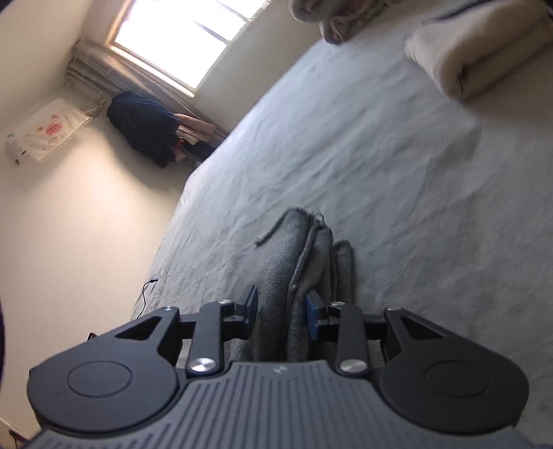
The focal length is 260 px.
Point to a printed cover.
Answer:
(38, 135)

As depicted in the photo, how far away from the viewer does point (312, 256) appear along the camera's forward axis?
15.1 cm

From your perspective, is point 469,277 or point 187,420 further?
point 469,277

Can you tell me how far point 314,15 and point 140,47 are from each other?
93.76 inches

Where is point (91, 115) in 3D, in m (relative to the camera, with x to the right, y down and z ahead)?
(-1.951, -1.193, 1.962)

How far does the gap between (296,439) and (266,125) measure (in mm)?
872

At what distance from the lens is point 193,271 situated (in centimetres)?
61.6

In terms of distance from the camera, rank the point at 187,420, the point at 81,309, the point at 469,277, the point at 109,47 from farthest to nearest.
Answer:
the point at 109,47 > the point at 81,309 > the point at 469,277 > the point at 187,420

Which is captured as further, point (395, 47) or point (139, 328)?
point (395, 47)

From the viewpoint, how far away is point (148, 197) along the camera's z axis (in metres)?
2.16

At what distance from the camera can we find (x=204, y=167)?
1623mm

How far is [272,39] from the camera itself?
1.79 meters

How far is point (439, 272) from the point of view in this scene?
0.15 meters

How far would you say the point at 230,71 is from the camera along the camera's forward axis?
6.721 ft

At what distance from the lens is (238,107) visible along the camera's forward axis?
2305 millimetres

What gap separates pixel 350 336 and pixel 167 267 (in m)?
0.99

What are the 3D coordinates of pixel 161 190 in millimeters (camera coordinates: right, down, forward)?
(-1131, -377, 2289)

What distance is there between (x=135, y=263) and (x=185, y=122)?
1419mm
